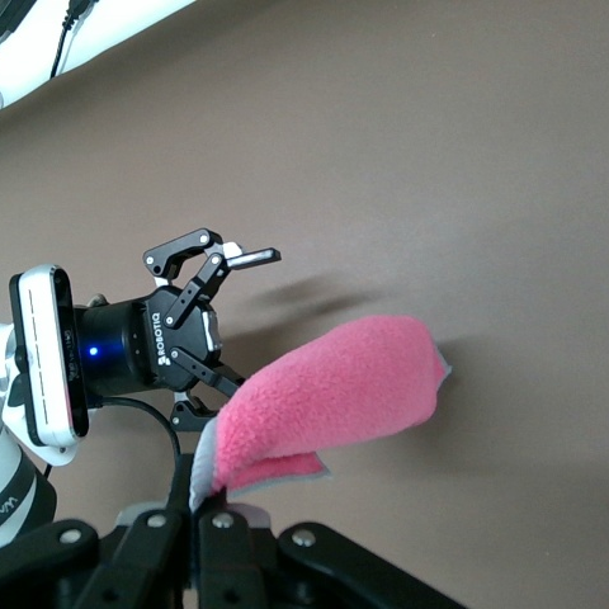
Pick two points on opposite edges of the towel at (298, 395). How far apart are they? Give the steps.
Real span ≈ 3.4 cm
Edges: (280, 357), (325, 448)
Span in the image = √((325 - 280)² + (448 - 357)²) = 102 px
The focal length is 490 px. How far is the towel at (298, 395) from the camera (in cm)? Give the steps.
Distance = focal length × real span / span in the image = 490 × 3.4 / 102 = 16.3 cm
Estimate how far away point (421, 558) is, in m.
0.454
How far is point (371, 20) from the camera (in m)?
0.502
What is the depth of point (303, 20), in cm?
53.5
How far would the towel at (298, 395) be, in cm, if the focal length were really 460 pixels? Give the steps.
Distance = focal length × real span / span in the image = 460 × 3.4 / 102 = 15.3 cm
